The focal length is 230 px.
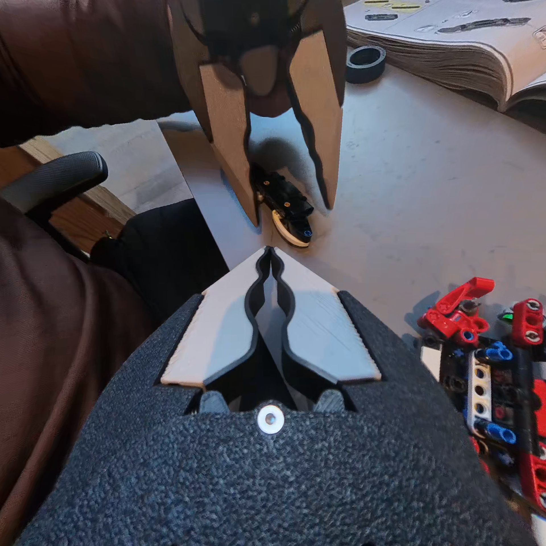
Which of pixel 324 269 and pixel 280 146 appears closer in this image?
pixel 324 269

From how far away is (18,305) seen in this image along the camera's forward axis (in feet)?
0.589

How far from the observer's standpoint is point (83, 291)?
0.227m

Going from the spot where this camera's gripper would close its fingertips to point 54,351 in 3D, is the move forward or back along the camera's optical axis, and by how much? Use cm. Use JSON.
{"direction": "forward", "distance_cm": 2.9}

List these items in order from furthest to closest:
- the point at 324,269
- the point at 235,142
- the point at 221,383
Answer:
the point at 324,269, the point at 235,142, the point at 221,383

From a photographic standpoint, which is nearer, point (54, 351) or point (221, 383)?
point (221, 383)

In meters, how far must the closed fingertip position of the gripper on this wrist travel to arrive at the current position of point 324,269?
0.047

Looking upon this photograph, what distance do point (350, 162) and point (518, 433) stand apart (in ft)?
0.677

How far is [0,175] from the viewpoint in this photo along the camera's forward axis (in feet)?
1.889

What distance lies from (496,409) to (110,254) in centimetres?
44.1

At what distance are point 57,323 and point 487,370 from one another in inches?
11.76

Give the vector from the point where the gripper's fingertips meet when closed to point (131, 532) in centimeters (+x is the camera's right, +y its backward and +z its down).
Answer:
(-2.3, 11.6, 5.6)

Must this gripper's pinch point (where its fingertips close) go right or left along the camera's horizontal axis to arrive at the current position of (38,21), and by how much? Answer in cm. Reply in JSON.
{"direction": "left", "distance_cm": 20.6}

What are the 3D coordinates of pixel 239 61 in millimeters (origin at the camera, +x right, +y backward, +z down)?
(-22, -149, -138)

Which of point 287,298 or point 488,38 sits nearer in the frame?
point 287,298

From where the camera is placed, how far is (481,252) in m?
0.156

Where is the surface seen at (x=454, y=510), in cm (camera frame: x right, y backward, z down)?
(3.1, -4.0, 4.1)

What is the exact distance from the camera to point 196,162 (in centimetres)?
25.7

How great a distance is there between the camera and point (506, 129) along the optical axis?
190 mm

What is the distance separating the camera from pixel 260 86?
16.4 centimetres

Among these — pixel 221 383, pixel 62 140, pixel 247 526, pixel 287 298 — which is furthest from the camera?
pixel 62 140

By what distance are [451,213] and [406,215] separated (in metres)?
0.030

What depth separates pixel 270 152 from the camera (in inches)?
9.40

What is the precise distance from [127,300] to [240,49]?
0.260 metres

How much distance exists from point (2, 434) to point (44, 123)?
31.6cm

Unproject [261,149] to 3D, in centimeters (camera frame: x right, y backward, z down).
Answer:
(-1.2, -24.3, -13.1)

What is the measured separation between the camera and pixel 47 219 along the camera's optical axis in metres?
0.357
